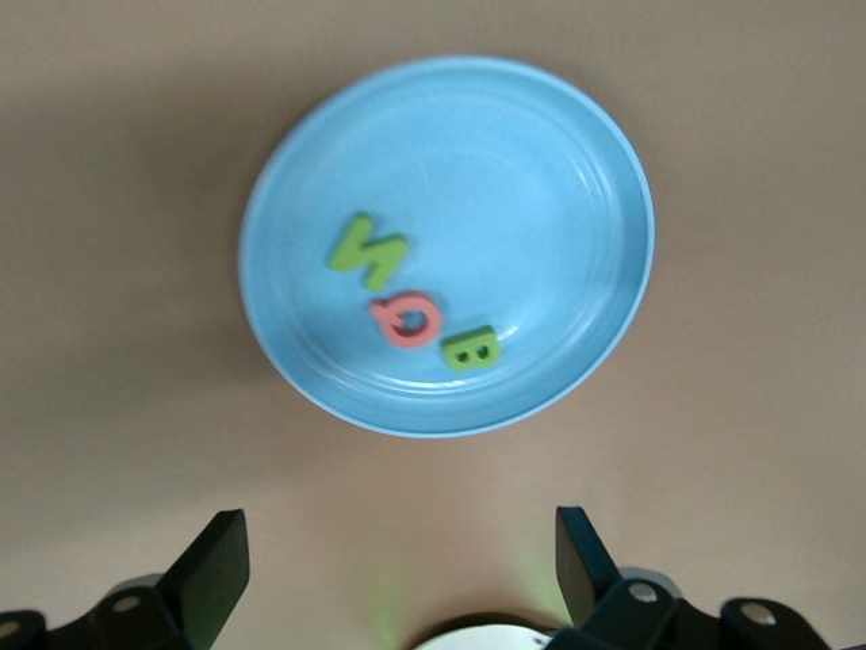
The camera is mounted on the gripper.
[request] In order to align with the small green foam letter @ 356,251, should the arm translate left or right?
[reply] left
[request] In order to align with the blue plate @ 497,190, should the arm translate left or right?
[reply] right
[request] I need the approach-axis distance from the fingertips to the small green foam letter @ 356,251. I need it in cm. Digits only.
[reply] 9.8
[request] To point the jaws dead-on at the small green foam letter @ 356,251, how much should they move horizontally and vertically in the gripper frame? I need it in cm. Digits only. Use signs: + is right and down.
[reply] -2.6, -8.5
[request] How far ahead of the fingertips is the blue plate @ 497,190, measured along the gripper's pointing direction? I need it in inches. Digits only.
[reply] 4.0
